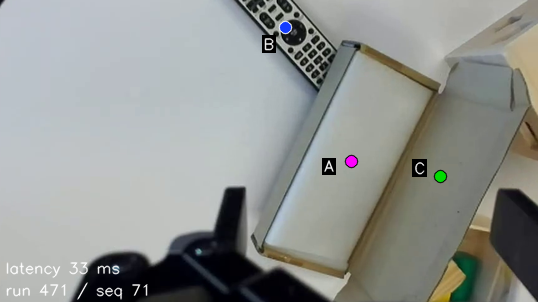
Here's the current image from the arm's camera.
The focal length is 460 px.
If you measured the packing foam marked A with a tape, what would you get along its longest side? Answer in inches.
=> 9.7
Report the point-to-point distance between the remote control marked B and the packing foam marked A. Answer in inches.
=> 6.9
